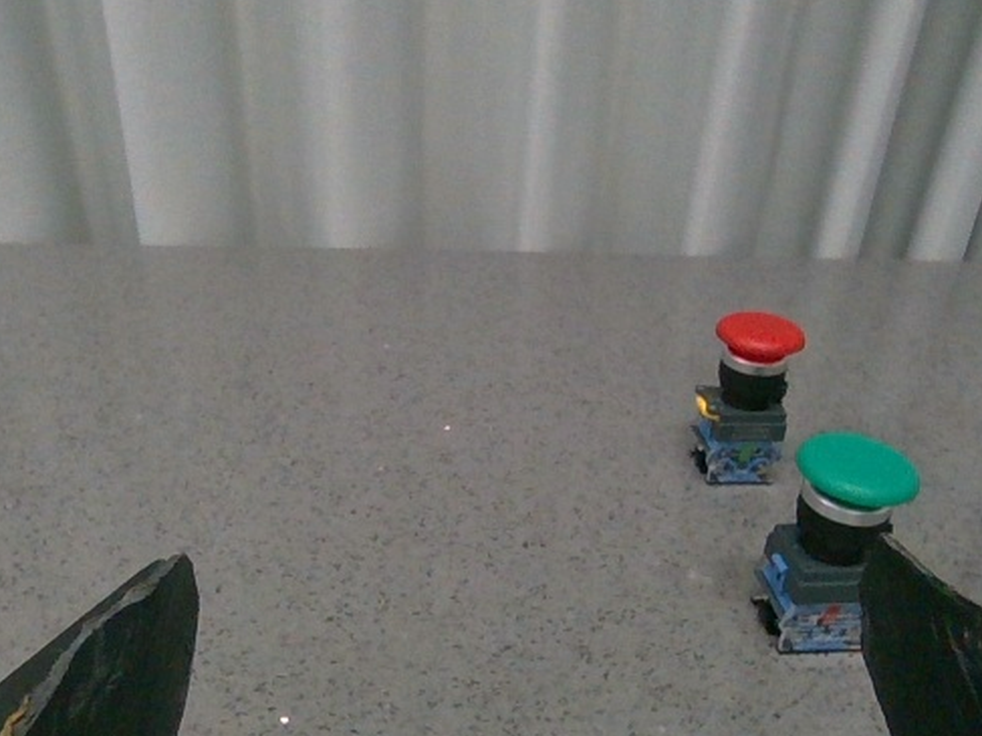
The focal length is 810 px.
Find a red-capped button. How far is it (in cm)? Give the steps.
Position in the image: (757, 337)
Edges: (716, 331), (804, 343)
Span in the image = √((804 − 716)² + (343 − 331)²) = 89 px
Physical span ≈ 3.7 cm
Distance from the camera = focal length × physical span / span in the image = 810 × 3.7 / 89 = 33.7 cm
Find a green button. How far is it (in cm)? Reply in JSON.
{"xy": [860, 472], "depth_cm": 26.7}
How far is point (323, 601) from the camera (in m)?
0.314
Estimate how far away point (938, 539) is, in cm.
35.3
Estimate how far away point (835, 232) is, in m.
0.664
